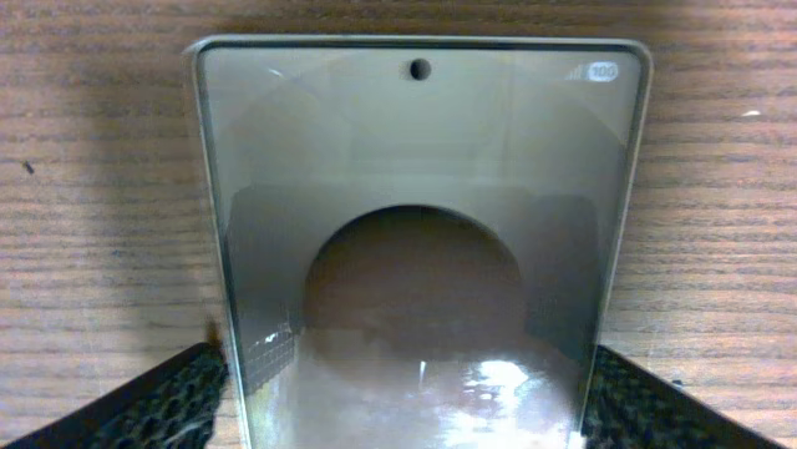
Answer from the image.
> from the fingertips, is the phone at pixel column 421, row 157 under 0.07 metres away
Yes.
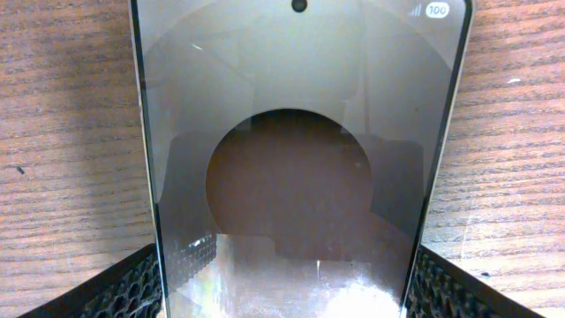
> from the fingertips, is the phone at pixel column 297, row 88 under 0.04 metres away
No.
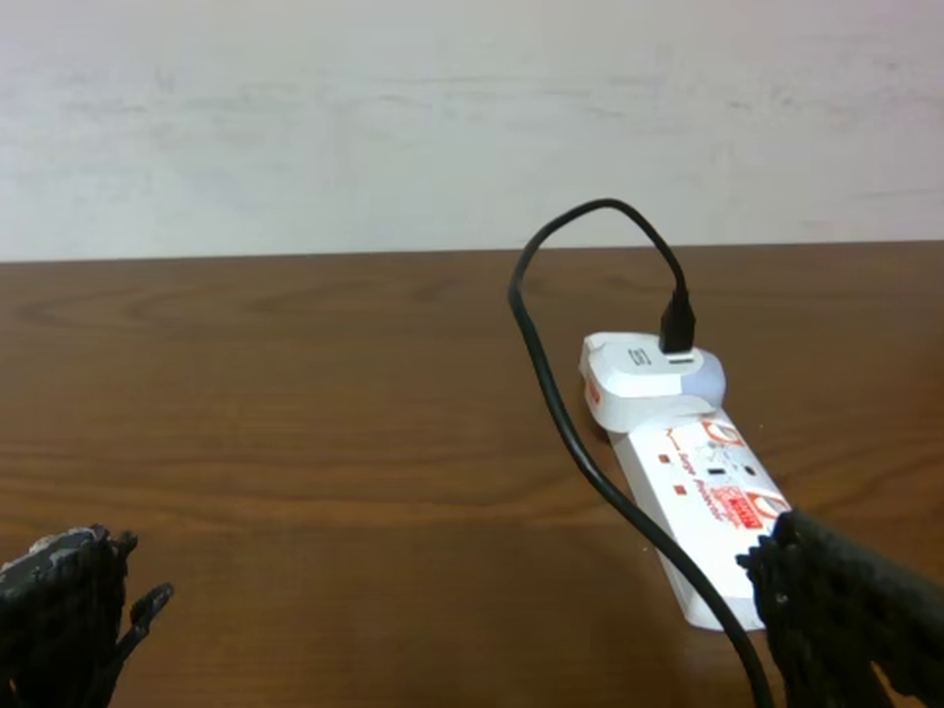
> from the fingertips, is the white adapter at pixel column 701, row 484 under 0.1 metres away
No.
